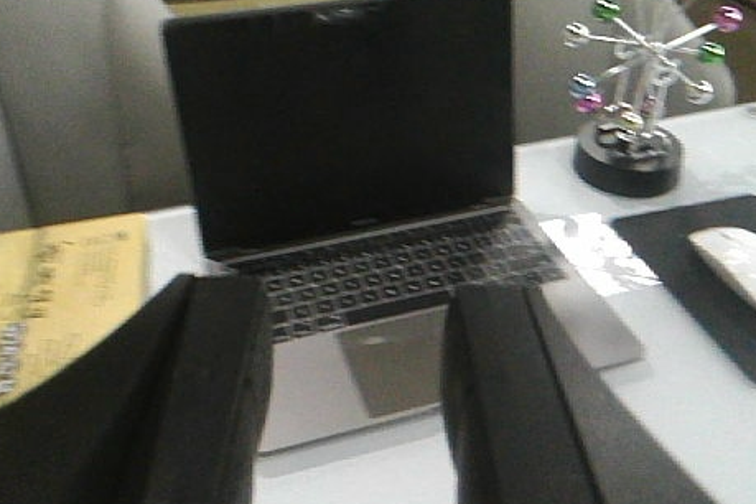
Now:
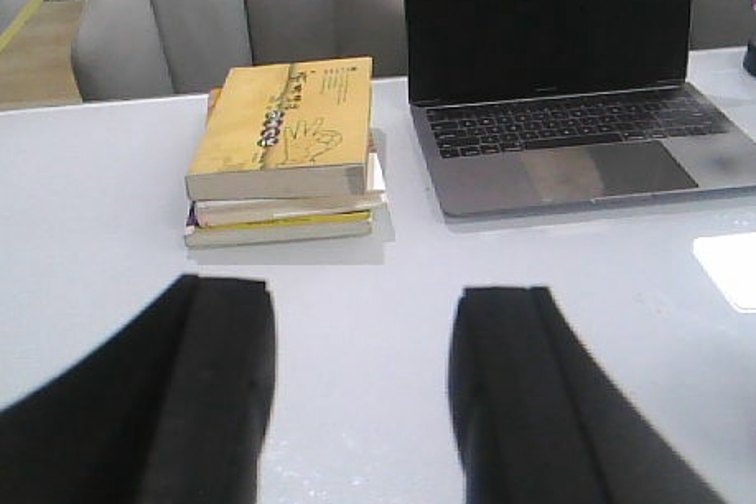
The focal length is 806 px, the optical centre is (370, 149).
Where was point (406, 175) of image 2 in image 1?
hidden
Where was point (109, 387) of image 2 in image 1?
on the gripper
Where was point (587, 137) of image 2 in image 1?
[414, 299]
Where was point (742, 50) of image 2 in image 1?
[570, 143]
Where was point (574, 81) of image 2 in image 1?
[395, 210]
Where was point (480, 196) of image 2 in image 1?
[290, 416]
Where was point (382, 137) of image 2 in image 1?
hidden
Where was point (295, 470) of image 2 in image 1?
out of view
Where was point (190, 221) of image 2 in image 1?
out of view
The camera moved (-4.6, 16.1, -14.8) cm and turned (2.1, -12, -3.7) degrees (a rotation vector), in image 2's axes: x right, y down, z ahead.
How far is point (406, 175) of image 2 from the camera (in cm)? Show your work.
Same point in image 1: hidden, so can't triangulate
Depth ≈ 74.7 cm
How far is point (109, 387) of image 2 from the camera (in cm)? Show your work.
Same point in image 1: it moves with the camera, so can't triangulate
Depth ≈ 8.5 cm
